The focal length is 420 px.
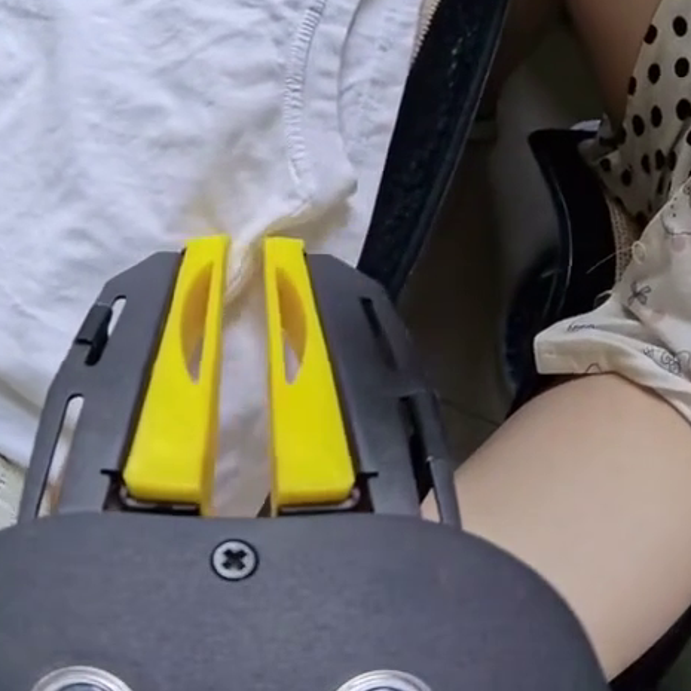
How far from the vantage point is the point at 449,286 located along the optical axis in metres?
0.972

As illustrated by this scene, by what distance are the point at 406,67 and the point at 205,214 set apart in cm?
18.6

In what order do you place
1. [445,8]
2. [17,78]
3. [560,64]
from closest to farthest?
[17,78], [445,8], [560,64]

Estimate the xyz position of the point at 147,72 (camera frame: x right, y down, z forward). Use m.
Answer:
(-0.135, -0.190, 0.227)

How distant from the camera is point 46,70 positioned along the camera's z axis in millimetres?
221

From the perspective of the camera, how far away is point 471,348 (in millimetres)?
966

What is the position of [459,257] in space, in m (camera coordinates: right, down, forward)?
(0.275, -0.194, 0.974)

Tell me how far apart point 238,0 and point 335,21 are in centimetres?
7.8

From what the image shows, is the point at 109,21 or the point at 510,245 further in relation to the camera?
the point at 510,245

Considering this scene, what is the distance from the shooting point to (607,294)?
0.479 metres

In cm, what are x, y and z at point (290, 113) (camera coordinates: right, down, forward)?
(-3.1, -14.9, 24.1)

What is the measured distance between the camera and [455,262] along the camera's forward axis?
97.3cm

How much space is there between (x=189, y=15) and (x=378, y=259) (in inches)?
9.22

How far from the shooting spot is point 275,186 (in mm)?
238

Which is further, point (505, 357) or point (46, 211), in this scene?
point (505, 357)

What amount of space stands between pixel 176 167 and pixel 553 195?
53.8cm

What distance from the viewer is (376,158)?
0.262 meters

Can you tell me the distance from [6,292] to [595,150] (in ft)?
2.592

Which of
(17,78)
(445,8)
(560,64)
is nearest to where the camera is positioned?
(17,78)

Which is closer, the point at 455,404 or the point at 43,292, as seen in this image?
the point at 43,292

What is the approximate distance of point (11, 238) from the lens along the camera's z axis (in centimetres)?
21.9

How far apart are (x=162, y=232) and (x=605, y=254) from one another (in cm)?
55.3

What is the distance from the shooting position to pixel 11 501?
0.227 m
